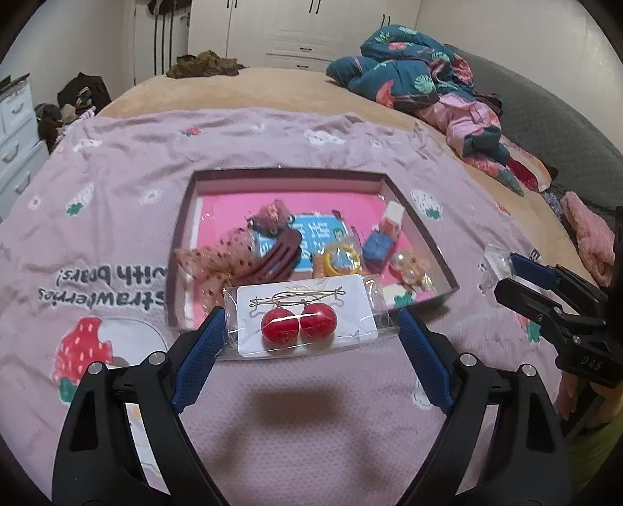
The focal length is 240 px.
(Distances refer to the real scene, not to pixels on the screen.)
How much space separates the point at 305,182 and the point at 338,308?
270 millimetres

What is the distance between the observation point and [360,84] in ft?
3.130

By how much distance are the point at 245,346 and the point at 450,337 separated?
0.794 feet

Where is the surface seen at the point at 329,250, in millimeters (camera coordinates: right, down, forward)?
(18, -3, 247)

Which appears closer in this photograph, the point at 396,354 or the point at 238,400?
the point at 238,400

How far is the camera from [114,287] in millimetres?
196

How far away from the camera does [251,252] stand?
24.2cm

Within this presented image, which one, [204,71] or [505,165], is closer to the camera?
[505,165]

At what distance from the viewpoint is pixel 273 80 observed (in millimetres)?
923

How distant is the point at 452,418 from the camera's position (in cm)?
4.4

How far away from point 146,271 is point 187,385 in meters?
0.206

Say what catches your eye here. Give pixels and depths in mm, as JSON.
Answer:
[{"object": "pink strawberry-print blanket", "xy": [116, 217], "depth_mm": 247}]

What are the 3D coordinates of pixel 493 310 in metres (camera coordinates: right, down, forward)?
(0.258, 0.084, 0.265)

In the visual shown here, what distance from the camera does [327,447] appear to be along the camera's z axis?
0.497 feet

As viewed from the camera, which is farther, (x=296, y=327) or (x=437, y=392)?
(x=296, y=327)

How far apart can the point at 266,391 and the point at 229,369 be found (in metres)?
0.037

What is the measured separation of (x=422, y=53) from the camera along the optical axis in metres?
0.786

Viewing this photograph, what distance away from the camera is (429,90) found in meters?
0.782
